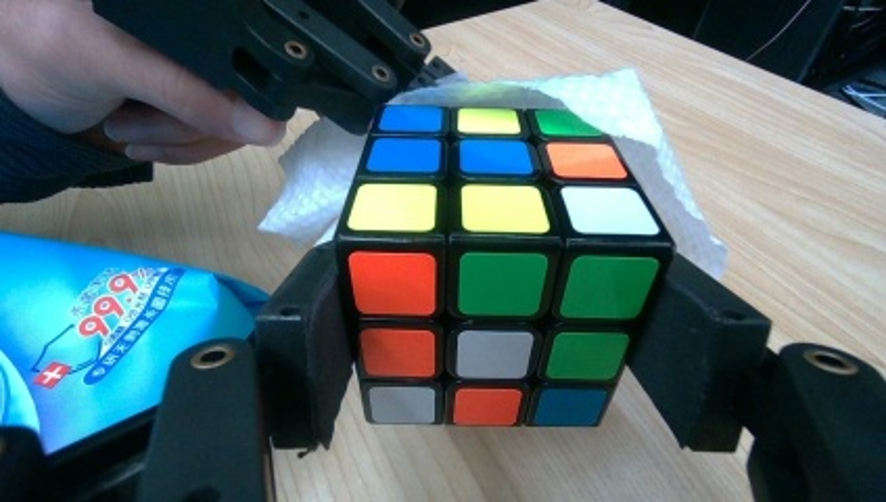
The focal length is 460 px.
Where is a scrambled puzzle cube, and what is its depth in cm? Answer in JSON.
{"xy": [498, 275], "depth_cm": 7.8}
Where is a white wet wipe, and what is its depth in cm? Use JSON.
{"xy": [615, 107], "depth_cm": 9.6}
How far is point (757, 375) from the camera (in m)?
0.067
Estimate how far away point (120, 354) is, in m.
0.126
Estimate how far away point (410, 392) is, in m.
0.097
